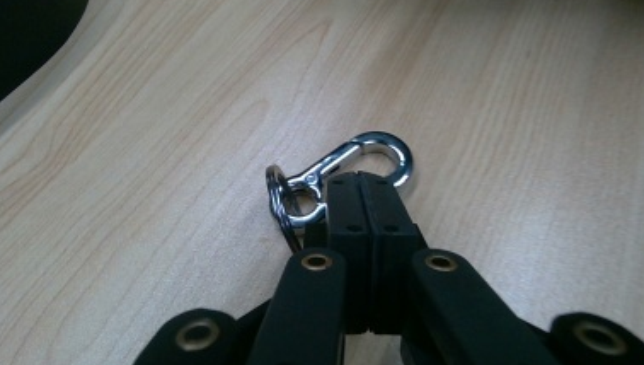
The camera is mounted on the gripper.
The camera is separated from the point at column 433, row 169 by 0.12 meters.
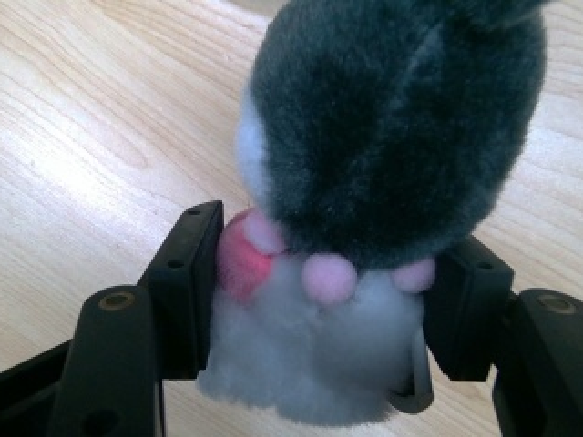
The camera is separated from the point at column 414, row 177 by 0.07 meters.
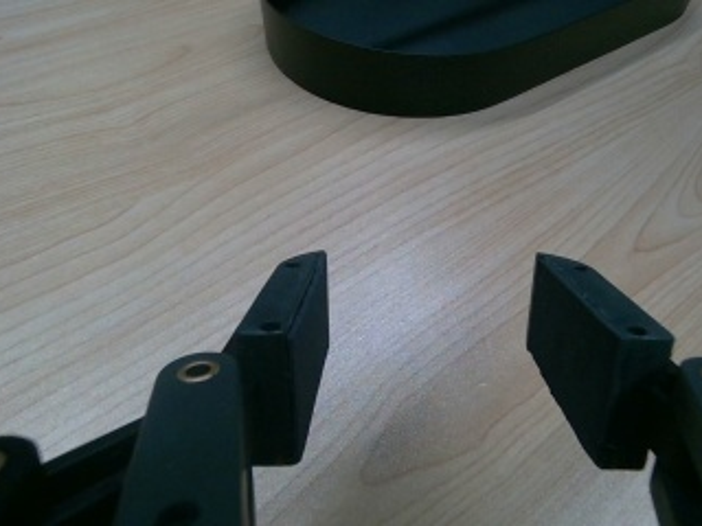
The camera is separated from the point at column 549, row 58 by 0.22 meters.
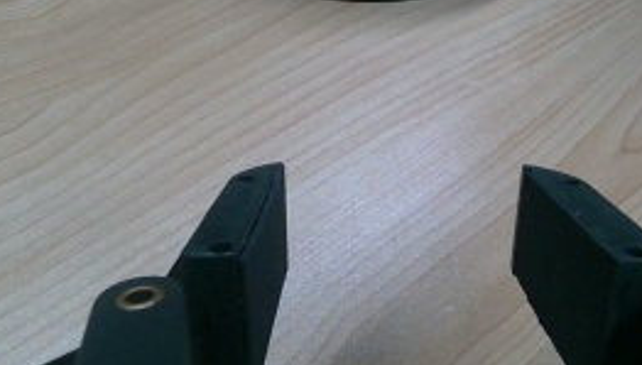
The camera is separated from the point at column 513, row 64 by 0.19 meters.
